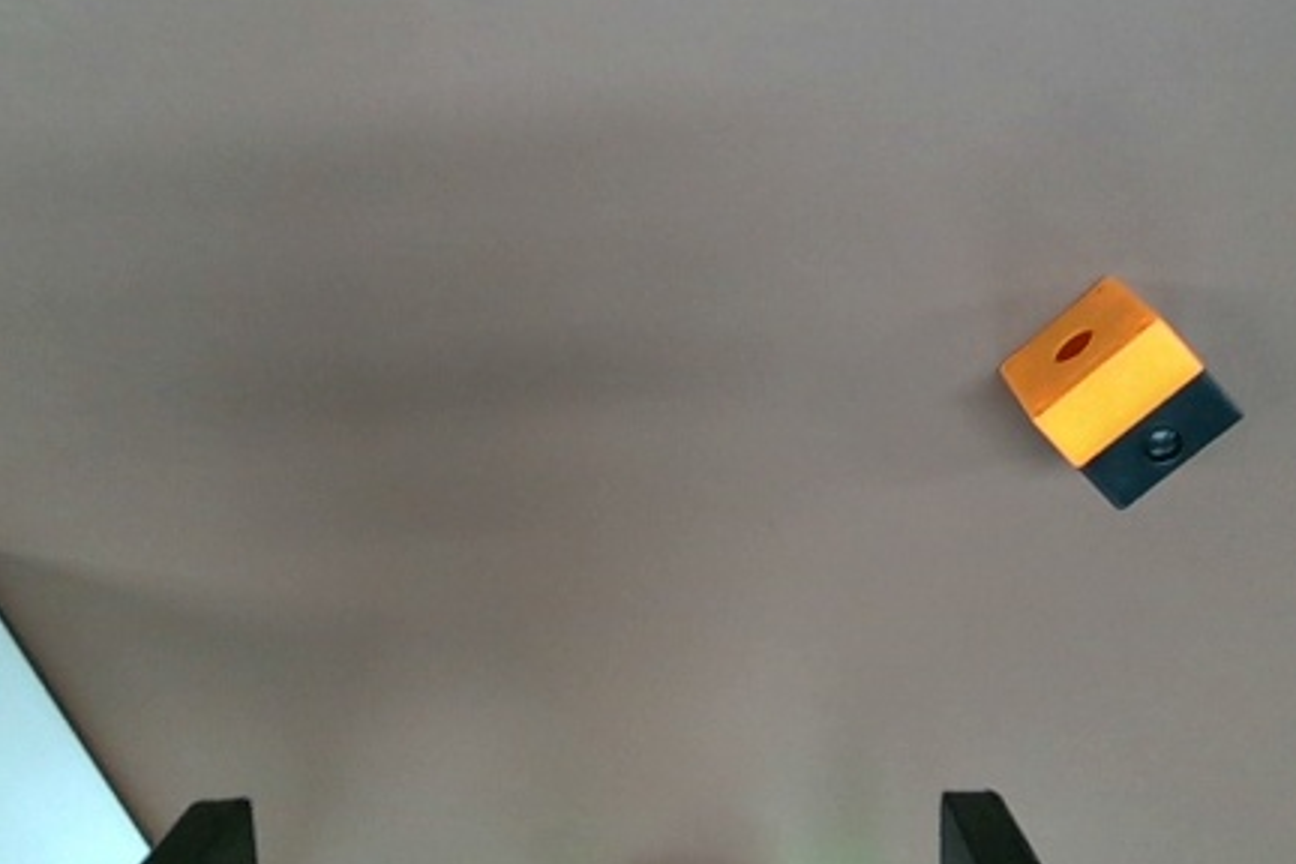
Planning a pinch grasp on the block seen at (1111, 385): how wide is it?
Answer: About 71 millimeters.
